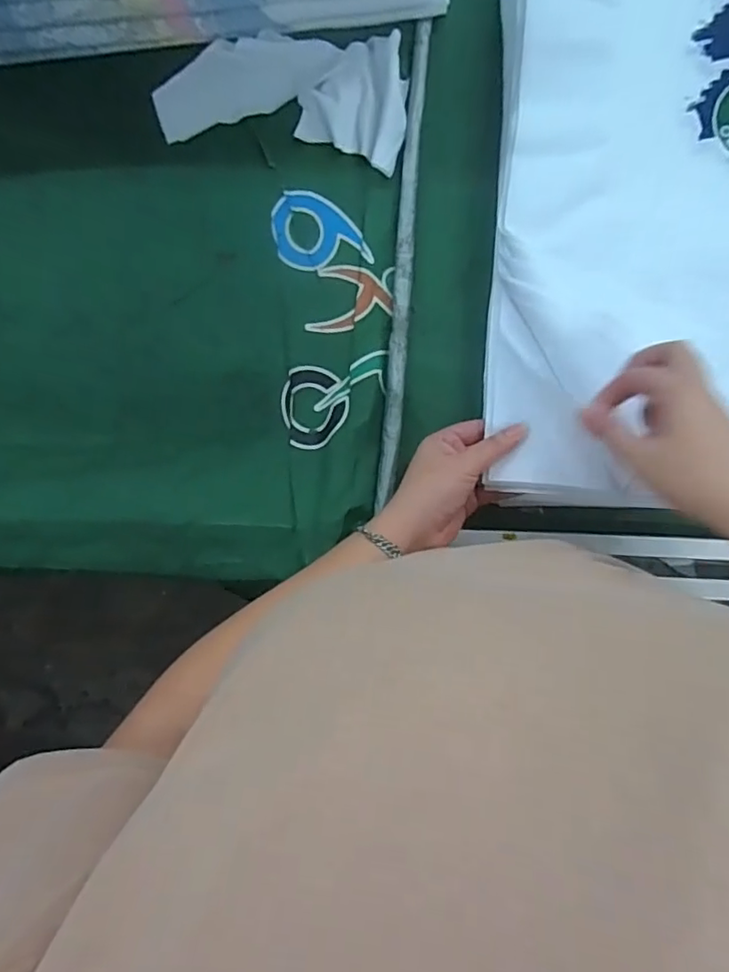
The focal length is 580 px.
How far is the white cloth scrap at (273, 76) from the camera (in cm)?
51.5
